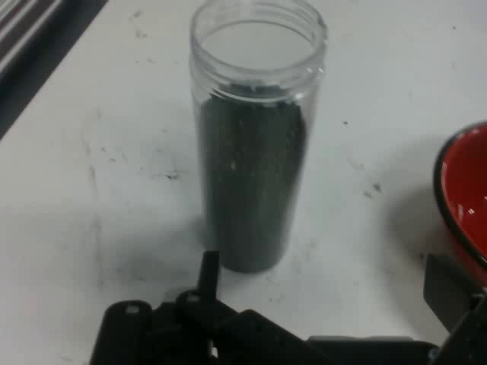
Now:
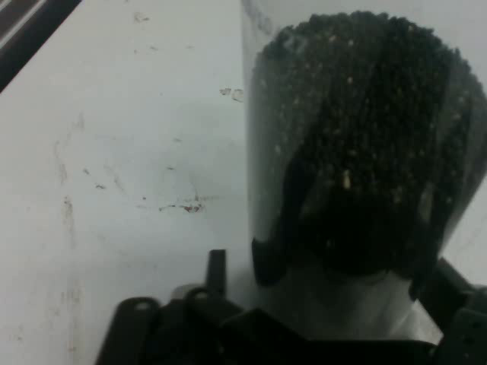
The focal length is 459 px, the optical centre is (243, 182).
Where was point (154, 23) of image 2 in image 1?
[151, 39]
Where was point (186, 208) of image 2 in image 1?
[168, 177]
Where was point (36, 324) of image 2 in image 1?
[75, 241]
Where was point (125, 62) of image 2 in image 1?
[129, 70]
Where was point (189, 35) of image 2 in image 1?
[176, 51]
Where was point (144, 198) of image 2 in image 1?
[141, 169]
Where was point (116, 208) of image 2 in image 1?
[123, 175]
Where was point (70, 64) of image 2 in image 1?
[89, 69]
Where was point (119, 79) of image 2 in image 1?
[125, 83]
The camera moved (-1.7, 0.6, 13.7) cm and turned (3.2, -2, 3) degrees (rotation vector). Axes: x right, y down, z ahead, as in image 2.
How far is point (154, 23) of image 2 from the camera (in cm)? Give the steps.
In image 1: (151, 39)
Lens distortion: small
Without the rotation = (151, 39) rotated by (-3.2, 2, -3) degrees = (162, 72)
Disparity in y = 72 - 23 = 49 px
Pixels from centre = 72 - 182 = -110 px
Depth = (focal length * move down - pixels from centre * move ahead) / disparity = (459 * 0.6 - (-110) * 13.7) / 49 = (275.4 - (-1507)) / 49 = 1782.4 / 49 = 36.4 cm
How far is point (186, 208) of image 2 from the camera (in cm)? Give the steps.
In image 1: (168, 177)
Lens distortion: small
Without the rotation = (168, 177) rotated by (-3.2, 2, -3) degrees = (185, 206)
Disparity in y = 206 - 208 = -2 px, too small to triangulate
Estimated depth ≈ 24.1 cm
